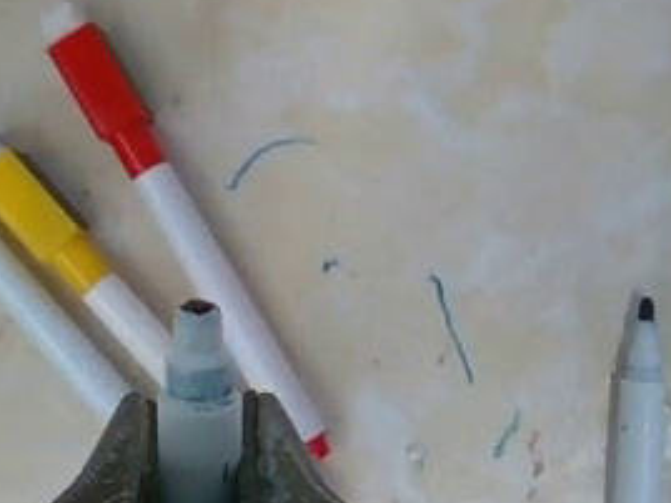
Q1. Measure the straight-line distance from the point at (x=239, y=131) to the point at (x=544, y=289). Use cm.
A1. 7.4cm.

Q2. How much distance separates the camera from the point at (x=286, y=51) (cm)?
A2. 23.7cm.

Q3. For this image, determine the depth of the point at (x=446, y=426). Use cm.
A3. 23.5cm.

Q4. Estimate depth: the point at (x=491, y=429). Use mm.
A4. 235mm.

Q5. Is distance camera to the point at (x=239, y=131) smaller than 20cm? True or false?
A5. False.

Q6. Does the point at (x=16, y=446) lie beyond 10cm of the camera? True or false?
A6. True.

